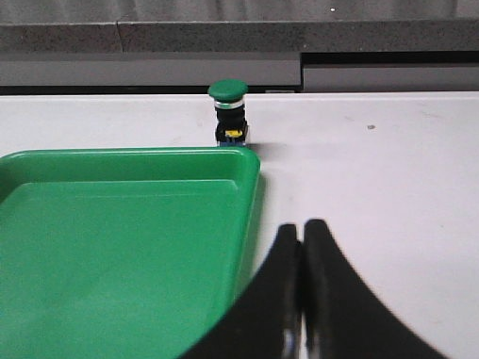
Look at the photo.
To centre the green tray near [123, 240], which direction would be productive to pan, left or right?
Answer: Left
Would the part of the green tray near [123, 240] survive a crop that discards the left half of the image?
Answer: No
